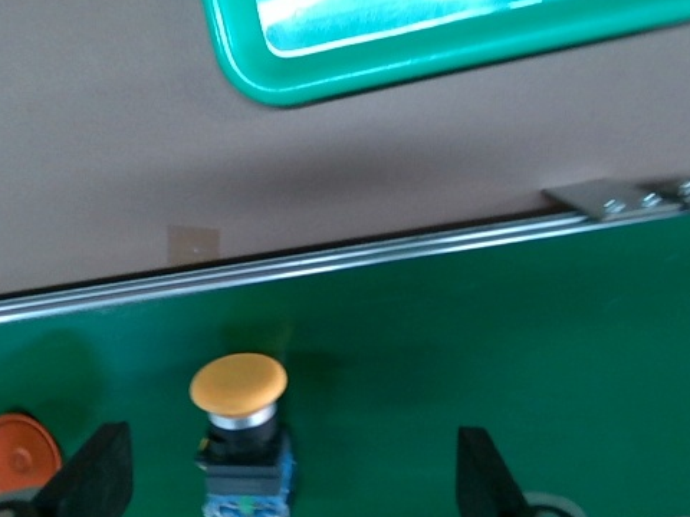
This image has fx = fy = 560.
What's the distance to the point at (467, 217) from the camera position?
295 mm
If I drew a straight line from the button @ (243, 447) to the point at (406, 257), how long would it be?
102 mm
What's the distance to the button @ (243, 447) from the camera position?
227 mm
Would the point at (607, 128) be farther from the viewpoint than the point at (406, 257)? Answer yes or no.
yes
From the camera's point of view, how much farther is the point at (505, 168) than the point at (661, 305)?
50 mm
